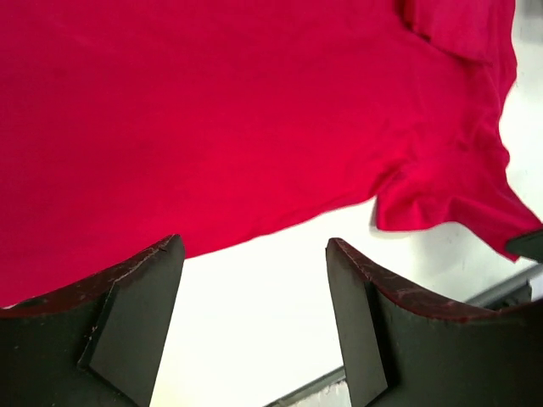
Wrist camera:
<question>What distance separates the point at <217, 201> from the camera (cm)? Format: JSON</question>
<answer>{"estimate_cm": 26.3}</answer>
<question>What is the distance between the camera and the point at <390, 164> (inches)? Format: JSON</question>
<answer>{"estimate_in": 14.0}</answer>
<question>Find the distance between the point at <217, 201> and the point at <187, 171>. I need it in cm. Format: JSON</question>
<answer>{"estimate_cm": 3.4}</answer>
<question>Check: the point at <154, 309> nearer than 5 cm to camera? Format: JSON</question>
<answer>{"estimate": false}</answer>
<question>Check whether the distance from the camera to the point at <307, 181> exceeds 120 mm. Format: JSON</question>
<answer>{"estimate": true}</answer>
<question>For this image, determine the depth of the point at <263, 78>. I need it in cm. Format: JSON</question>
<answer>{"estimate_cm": 26.8}</answer>
